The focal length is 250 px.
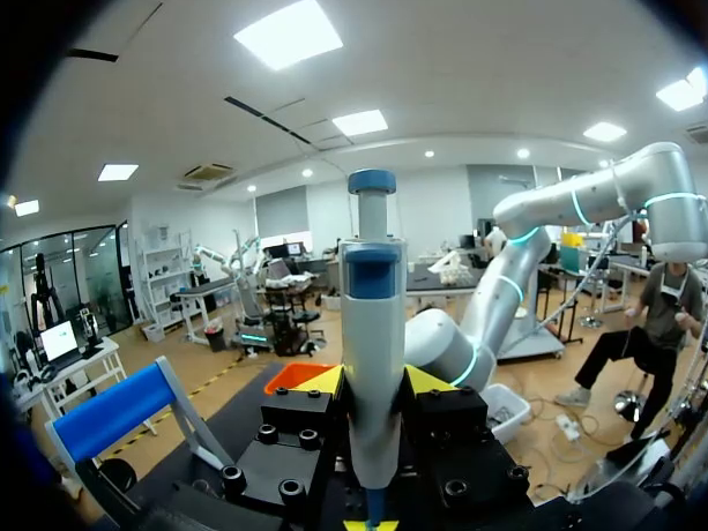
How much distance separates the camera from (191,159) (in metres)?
2.738

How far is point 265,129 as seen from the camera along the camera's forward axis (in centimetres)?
255.2

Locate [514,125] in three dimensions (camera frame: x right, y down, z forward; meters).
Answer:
(2.213, -2.043, 2.504)

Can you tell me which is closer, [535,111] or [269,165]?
[535,111]

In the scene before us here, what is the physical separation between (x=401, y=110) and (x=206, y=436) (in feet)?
10.421

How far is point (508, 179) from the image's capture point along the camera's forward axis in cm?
184.5

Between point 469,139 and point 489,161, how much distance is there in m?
1.547

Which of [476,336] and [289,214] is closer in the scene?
[476,336]

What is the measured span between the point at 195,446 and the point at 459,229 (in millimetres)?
5372

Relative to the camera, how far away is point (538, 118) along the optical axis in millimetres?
2103

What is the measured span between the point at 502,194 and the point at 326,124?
13.282 feet

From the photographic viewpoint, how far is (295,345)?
2563mm

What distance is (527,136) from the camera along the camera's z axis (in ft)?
9.093

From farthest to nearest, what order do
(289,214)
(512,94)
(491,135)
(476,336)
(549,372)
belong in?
(289,214) > (491,135) > (512,94) > (549,372) > (476,336)

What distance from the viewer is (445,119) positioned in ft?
8.775

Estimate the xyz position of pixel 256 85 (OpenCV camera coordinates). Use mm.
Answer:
(-889, -1592, 1617)

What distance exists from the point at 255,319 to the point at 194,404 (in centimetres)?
130.8

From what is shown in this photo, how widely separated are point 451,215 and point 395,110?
9.850 ft

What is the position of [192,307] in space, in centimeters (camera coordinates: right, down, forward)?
(-325.9, 79.4, 409.7)

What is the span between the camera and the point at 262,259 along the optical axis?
10.578ft

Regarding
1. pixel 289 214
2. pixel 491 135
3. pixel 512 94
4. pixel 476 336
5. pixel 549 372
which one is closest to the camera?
pixel 476 336

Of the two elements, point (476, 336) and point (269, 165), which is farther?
point (269, 165)

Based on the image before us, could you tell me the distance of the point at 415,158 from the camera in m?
4.231
